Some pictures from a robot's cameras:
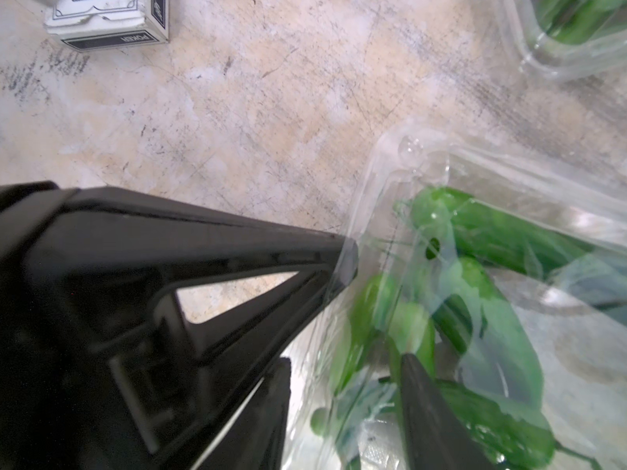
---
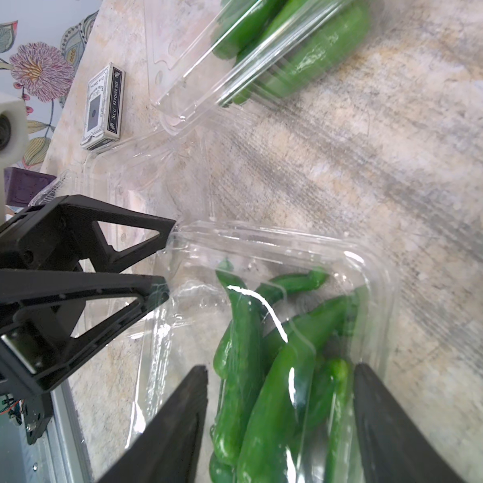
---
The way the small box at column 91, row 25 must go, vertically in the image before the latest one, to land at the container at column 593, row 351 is down.
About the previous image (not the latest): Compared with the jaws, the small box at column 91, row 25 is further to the left in the image.
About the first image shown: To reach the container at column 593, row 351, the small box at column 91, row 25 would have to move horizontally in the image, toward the right.
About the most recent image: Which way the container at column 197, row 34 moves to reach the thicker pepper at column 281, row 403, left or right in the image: right.
